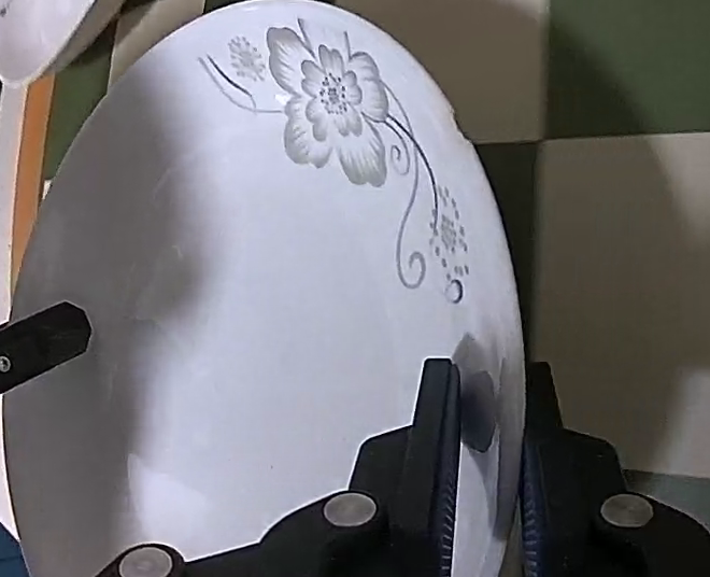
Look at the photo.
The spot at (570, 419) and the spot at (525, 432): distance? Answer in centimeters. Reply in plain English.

roughly 5.1 centimetres

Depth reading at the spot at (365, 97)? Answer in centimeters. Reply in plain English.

14.3 centimetres.

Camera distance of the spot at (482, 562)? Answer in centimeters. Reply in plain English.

About 10.6 centimetres.

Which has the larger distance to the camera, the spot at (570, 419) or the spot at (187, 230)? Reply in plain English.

It's the spot at (187, 230).

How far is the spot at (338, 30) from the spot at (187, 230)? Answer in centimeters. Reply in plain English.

Approximately 8.9 centimetres.

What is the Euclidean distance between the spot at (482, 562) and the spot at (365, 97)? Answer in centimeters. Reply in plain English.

About 9.8 centimetres, straight-line.

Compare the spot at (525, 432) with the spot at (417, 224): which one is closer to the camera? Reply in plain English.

Looks like the spot at (525, 432).

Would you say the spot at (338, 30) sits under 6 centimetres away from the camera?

no

